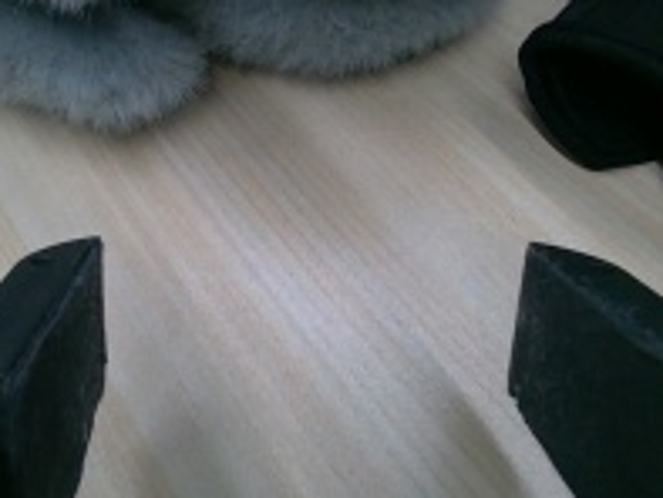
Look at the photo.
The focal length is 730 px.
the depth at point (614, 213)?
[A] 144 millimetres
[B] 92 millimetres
[A]

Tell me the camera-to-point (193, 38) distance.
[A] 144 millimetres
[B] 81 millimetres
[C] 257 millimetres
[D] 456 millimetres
[A]

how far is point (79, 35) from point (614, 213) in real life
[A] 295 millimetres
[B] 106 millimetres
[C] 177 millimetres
[B]

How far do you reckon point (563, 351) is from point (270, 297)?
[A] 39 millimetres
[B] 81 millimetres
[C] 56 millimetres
[C]

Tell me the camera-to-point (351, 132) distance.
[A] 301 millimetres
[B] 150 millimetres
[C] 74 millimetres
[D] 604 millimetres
[B]

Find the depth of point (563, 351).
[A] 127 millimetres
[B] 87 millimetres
[B]

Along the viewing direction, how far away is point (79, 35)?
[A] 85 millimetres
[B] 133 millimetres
[B]

